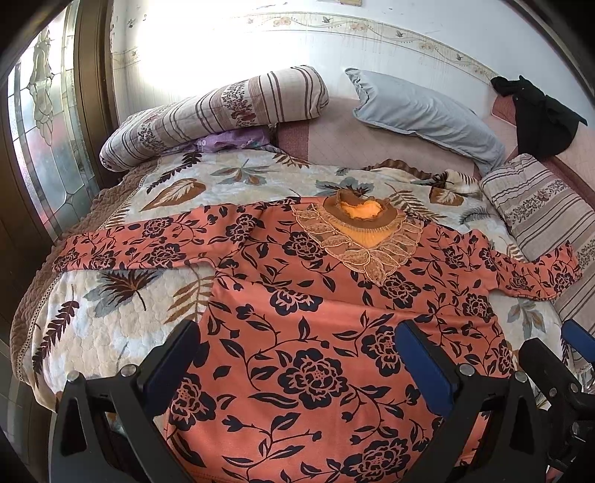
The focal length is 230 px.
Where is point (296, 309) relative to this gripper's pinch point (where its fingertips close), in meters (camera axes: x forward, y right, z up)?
(0.150, 0.001, -0.033)

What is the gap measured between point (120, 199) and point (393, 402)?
71.9 centimetres

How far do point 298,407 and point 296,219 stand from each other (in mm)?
327

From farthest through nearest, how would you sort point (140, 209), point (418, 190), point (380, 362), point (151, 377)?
1. point (418, 190)
2. point (140, 209)
3. point (380, 362)
4. point (151, 377)

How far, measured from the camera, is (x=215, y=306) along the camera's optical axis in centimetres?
27.3

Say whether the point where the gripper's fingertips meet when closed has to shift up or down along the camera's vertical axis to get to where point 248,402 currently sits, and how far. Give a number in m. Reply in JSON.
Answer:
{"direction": "down", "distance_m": 0.118}

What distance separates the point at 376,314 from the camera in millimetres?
270

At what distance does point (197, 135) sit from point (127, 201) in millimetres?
265

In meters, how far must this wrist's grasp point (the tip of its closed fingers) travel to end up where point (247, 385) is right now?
0.141

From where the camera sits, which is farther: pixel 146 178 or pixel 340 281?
pixel 146 178

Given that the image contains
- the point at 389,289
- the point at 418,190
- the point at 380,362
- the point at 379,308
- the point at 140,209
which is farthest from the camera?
the point at 418,190

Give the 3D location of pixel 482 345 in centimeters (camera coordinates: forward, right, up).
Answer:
(23.9, 28.2, -13.6)

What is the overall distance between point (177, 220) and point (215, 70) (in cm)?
76.6

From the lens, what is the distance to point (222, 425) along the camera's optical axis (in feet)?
0.583

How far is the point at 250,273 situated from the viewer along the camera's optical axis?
32.4 cm

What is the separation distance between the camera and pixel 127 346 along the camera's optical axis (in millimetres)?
221

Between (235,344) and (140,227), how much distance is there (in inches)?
13.03

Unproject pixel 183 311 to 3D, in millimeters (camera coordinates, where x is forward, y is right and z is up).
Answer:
(274, -152, -75)

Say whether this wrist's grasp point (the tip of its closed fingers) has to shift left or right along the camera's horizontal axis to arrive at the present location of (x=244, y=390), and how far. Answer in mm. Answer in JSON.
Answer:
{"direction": "left", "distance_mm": 55}

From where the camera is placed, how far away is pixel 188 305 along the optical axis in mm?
282

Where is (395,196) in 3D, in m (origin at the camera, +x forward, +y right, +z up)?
(0.542, 0.258, 0.153)

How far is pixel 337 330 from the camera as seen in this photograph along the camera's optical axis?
0.269m

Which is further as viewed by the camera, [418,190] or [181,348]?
[418,190]

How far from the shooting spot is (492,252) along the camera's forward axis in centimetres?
41.3

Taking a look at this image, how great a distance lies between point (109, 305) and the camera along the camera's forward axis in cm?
25.5

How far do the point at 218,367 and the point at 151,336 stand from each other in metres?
0.105

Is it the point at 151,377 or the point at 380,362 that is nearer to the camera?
the point at 151,377
